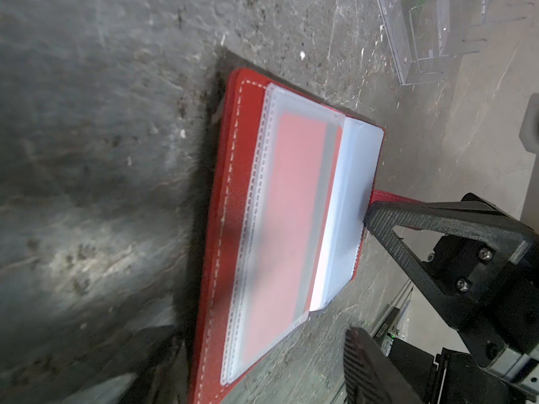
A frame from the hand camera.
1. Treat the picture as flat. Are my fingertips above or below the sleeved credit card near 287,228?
below
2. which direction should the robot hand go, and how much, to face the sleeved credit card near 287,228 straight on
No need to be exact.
right by 0.01 m, up by 0.02 m
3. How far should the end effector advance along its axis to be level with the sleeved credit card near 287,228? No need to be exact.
approximately 0.03 m
